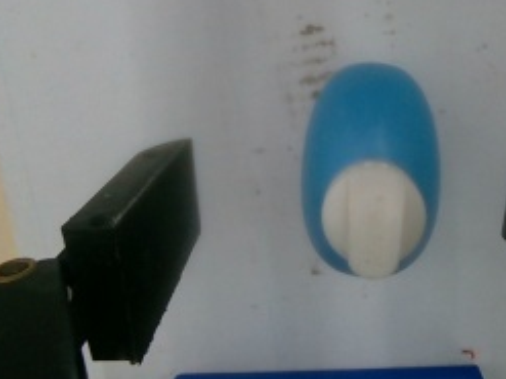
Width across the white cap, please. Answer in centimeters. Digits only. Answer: 3.2
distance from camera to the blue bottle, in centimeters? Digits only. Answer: 15.0
